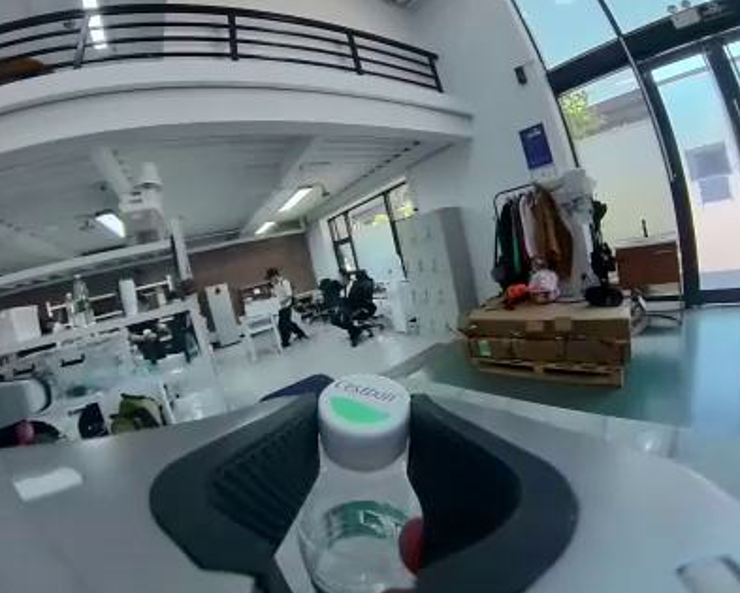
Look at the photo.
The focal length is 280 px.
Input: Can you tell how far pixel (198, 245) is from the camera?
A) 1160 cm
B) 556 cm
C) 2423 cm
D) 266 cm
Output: B) 556 cm
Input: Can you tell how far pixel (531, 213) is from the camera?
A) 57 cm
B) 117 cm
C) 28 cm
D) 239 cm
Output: D) 239 cm
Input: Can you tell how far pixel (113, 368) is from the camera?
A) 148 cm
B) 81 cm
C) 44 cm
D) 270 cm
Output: A) 148 cm
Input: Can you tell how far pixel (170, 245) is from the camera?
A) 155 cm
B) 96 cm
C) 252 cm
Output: A) 155 cm
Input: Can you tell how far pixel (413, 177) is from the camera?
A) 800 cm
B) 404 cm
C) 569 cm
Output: B) 404 cm
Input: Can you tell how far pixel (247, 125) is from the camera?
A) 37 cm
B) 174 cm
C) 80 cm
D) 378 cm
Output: B) 174 cm
